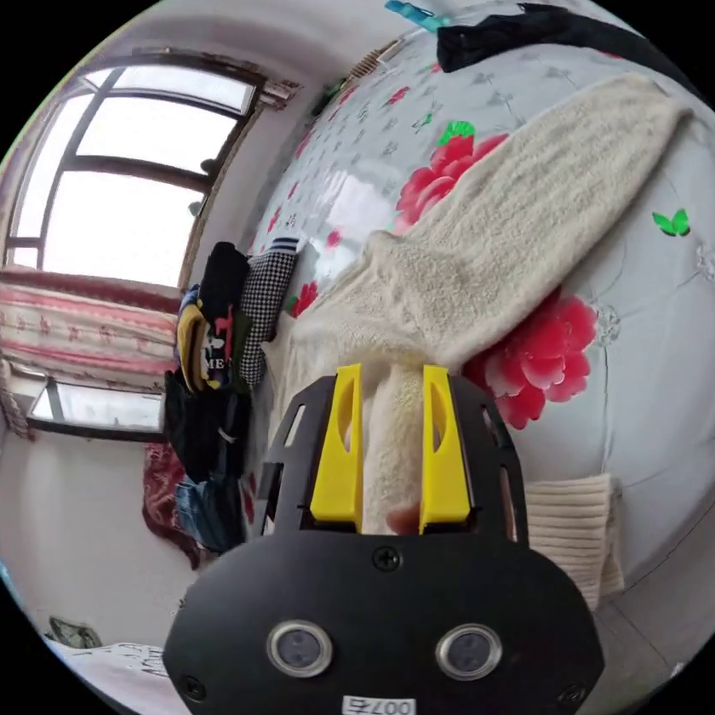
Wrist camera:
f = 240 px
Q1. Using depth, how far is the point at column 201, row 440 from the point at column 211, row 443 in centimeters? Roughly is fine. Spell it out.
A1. four centimetres

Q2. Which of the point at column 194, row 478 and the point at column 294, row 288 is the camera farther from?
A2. the point at column 194, row 478

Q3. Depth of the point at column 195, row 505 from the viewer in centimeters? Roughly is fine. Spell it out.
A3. seventy-two centimetres

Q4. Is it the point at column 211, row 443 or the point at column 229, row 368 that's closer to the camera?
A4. the point at column 229, row 368

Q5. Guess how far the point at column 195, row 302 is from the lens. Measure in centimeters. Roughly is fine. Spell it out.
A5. fifty-two centimetres

